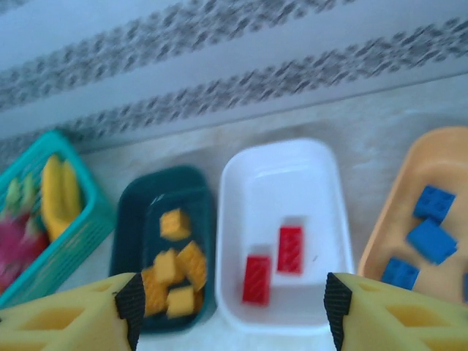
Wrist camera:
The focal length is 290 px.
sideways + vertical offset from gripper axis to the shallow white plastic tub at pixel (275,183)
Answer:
right 6.6 centimeters and down 13.4 centimeters
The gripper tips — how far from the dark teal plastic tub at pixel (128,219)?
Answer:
42.8 centimeters
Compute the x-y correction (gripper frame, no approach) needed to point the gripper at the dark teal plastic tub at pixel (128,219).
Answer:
left 17.7 centimeters and down 19.9 centimeters
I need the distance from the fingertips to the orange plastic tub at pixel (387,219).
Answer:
31.2 centimeters
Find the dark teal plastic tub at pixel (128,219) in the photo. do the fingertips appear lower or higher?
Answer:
lower
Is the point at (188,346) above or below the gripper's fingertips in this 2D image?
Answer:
below
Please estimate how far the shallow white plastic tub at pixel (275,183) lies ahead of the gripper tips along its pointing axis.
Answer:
34.1 centimeters
